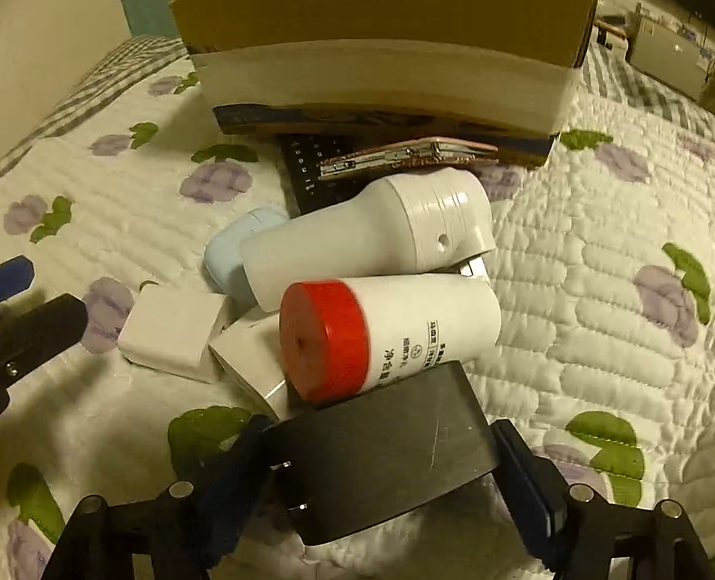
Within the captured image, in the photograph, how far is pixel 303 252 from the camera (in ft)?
0.42

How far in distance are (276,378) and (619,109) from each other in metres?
0.32

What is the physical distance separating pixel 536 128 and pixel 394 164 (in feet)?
0.27

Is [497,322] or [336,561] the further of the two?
[497,322]

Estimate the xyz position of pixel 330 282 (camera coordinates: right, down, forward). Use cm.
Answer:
(-0.8, -0.2, 9.9)

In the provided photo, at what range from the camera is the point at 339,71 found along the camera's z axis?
14.9 cm

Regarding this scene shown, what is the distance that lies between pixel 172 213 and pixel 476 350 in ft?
0.62

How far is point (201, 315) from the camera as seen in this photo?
0.14 metres

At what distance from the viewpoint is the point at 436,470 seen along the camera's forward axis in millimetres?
85

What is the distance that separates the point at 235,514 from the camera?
71 mm

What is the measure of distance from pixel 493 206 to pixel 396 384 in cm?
10.9

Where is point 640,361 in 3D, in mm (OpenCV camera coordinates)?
(121, 27, 108)

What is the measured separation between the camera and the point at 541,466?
0.241ft

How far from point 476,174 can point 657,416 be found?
0.491 ft

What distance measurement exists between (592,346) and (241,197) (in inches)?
7.92

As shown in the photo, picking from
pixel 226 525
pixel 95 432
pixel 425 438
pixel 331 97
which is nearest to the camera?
pixel 226 525

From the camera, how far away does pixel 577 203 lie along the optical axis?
5.96 inches

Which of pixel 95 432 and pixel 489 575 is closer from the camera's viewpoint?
pixel 489 575

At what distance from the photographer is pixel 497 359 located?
126mm

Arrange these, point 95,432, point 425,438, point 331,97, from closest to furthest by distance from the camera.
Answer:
point 425,438 < point 95,432 < point 331,97

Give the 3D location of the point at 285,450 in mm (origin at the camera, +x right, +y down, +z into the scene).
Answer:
(-21, 45, 89)

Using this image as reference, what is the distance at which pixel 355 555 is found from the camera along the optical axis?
0.296ft

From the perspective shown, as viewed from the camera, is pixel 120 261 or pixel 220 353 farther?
pixel 120 261
